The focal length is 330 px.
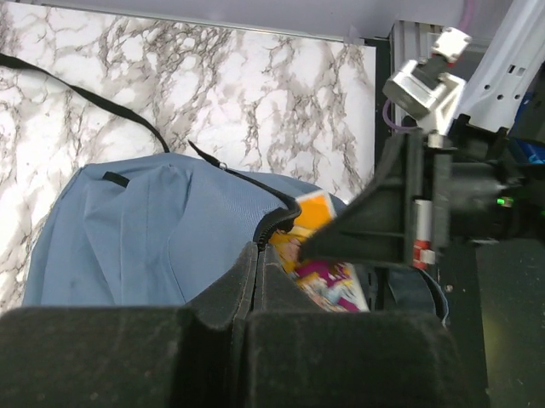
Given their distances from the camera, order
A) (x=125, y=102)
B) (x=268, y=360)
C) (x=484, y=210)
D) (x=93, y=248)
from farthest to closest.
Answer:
(x=125, y=102) > (x=93, y=248) > (x=484, y=210) > (x=268, y=360)

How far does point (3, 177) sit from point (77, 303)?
28.3 cm

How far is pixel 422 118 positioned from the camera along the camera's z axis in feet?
0.84

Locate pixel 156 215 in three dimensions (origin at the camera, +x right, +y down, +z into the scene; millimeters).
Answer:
(-122, 8, 343)

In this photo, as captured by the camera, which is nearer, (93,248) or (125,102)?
(93,248)

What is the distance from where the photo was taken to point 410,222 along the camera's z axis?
0.24m

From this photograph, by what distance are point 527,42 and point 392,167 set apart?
0.24m

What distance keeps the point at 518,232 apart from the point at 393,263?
0.09 m

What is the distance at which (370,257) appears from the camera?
0.839 feet

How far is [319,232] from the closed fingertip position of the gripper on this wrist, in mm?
122

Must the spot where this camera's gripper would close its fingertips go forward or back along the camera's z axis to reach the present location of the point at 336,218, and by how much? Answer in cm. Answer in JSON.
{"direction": "forward", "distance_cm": 11.1}

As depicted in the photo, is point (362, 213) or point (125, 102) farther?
point (125, 102)

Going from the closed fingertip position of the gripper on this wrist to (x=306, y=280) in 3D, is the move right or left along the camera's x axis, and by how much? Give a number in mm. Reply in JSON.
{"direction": "right", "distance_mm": 32}

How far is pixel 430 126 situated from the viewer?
0.815ft

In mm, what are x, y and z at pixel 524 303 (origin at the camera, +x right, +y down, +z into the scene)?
(364, 138, 479)

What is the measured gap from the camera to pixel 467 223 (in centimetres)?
23.5

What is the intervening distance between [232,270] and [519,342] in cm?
53.0

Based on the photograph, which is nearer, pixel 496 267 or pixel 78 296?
pixel 78 296

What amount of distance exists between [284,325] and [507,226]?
255 mm

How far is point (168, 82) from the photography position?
22.30 inches

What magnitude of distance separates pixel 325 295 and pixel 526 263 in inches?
16.19

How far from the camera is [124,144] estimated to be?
0.53 m

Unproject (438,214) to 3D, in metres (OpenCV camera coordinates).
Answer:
(0.112, 0.005, 0.226)

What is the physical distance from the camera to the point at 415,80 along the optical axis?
24.5cm

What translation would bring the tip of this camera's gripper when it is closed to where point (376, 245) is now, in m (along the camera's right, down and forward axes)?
(0.084, 0.010, 0.105)

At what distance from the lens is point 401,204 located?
245 mm

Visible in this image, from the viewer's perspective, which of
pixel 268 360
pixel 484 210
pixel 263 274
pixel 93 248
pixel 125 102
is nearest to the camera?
pixel 268 360
